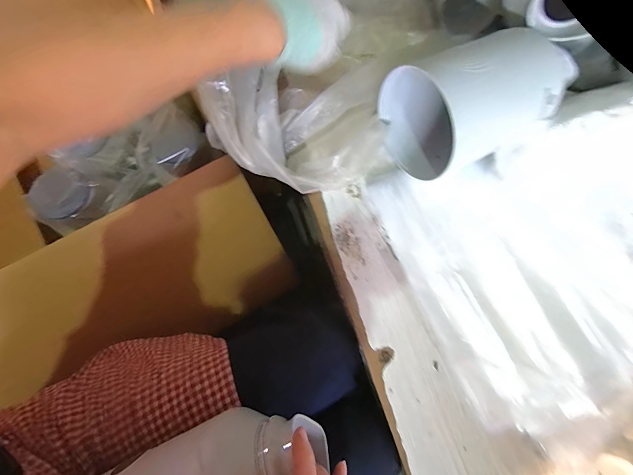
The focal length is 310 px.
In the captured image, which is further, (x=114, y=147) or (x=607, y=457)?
(x=114, y=147)

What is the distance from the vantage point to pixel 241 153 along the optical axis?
372 millimetres

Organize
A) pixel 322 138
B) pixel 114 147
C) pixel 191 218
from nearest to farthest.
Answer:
pixel 322 138 → pixel 191 218 → pixel 114 147

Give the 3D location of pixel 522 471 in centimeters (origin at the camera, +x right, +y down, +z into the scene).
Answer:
(22.6, 25.6, 34.1)

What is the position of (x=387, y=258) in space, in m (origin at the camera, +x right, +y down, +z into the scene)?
(0.090, 0.027, 0.397)

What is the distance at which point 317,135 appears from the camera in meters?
0.423

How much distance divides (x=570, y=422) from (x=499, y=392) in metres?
0.081

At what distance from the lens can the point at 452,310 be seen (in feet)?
1.228

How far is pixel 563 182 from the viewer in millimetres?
367

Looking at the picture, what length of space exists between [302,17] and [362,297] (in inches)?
11.60

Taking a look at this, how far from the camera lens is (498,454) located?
344 mm

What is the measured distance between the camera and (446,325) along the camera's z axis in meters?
0.372

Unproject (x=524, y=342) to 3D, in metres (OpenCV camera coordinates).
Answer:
(0.238, 0.120, 0.356)

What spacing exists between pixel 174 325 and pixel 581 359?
0.587 meters

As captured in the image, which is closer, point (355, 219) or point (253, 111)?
point (253, 111)

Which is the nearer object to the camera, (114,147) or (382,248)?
(382,248)

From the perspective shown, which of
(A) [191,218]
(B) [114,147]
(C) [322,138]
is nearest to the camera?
(C) [322,138]

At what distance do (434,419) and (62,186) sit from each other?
599 millimetres

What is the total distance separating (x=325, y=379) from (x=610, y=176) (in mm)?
406

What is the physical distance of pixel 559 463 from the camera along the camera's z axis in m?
0.340

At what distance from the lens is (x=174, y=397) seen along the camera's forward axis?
34.5 cm

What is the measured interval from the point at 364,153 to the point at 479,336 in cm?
26.4

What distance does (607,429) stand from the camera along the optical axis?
346 millimetres
